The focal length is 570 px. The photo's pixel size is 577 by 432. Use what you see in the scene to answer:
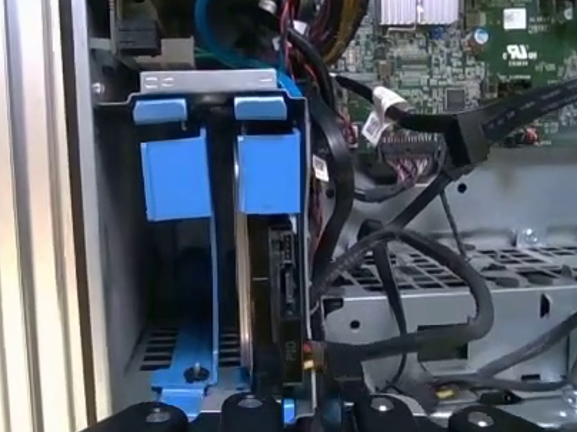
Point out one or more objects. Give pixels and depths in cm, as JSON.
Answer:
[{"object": "disk", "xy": [270, 190], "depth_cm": 18.7}]

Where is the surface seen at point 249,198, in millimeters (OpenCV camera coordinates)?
(-13, -6, 186)

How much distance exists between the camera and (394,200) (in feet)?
1.10

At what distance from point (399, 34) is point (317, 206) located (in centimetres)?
13.1

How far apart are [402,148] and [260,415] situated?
235 mm

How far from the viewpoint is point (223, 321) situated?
235mm

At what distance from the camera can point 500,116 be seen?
0.18m

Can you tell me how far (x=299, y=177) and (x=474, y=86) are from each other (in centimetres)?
18.4

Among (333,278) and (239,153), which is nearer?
(239,153)

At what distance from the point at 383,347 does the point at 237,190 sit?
107 mm

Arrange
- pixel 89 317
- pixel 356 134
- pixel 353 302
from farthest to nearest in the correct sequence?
pixel 356 134 > pixel 353 302 > pixel 89 317

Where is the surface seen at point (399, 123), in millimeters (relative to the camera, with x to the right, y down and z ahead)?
(42, -36, 218)

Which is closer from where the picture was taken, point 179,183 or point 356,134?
point 179,183

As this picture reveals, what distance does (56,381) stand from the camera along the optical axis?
1.123 feet

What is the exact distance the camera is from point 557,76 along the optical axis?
33.3 cm

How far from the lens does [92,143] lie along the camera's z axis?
0.17 meters

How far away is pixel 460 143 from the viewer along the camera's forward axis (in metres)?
0.16

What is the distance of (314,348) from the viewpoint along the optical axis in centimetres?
19.3
